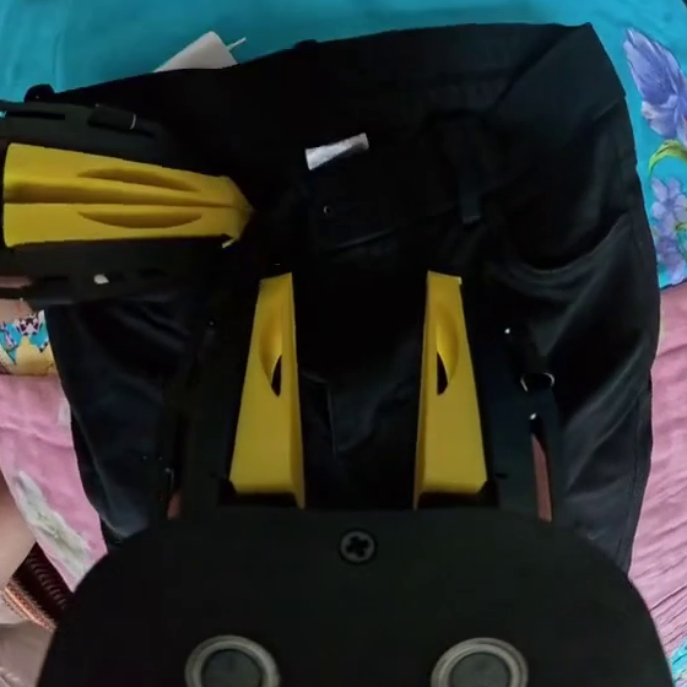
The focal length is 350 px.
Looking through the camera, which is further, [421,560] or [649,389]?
[649,389]

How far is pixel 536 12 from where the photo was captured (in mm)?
137

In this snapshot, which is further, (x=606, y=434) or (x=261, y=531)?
(x=606, y=434)

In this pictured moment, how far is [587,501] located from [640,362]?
112 mm

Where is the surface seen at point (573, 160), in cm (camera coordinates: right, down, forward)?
(12.8, -9.5, 14.5)

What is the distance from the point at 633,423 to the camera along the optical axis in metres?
0.197

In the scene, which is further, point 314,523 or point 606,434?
point 606,434

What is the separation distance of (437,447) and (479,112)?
0.552 ft

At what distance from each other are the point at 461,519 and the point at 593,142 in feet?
0.666

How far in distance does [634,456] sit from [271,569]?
28.3 cm

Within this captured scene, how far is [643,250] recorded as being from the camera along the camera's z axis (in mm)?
159

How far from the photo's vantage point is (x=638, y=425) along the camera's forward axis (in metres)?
0.198

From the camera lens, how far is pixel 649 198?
0.174m

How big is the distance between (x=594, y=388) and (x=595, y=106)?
170 mm

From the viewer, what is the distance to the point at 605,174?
0.144 meters

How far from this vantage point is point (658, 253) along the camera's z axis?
0.183 m

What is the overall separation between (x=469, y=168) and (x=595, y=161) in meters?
0.080

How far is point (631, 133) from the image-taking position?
0.446 feet

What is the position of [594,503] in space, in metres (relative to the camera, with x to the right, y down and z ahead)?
(0.187, 0.131, 0.211)

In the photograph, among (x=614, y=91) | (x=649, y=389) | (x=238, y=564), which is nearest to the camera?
(x=238, y=564)

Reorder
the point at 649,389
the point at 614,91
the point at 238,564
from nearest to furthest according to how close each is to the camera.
the point at 238,564, the point at 614,91, the point at 649,389

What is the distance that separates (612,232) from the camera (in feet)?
0.501

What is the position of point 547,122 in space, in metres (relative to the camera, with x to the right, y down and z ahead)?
(0.115, -0.117, 0.143)
